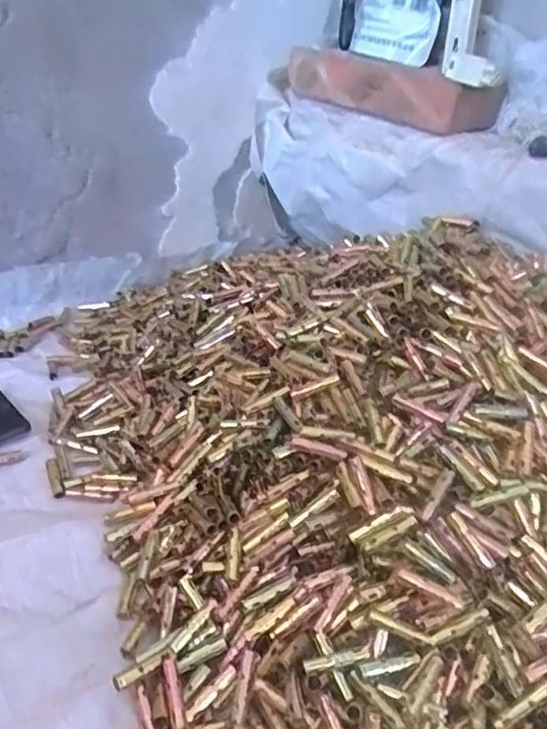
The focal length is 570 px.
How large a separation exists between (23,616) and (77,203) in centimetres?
45.8

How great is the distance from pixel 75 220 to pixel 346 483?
1.487ft

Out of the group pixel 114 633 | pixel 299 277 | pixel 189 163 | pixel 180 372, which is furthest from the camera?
pixel 189 163

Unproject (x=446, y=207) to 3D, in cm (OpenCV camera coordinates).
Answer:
(19.3, -17.5, 65.3)

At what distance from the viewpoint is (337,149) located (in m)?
0.698

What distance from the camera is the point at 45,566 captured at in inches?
14.77

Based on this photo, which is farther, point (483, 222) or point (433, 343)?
point (483, 222)

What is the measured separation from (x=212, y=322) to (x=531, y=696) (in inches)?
16.04

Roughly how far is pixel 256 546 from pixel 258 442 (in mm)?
77

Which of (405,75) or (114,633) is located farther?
(405,75)

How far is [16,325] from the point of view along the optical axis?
0.630m

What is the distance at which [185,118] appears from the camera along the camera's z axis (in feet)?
2.359

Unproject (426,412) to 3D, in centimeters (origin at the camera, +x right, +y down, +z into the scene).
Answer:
(11.0, 3.5, 41.7)

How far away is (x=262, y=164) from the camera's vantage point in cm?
80.6

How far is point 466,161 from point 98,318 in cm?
44.5

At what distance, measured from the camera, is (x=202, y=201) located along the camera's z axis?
763mm

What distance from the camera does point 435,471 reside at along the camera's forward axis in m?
0.394

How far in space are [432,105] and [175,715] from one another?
0.612 m

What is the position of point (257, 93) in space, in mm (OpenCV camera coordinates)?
(-22, -350, 749)

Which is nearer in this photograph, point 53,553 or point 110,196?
point 53,553

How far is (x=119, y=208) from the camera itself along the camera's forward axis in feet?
2.260

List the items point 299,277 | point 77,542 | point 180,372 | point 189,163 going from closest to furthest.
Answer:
1. point 77,542
2. point 180,372
3. point 299,277
4. point 189,163

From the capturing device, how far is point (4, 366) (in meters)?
0.578
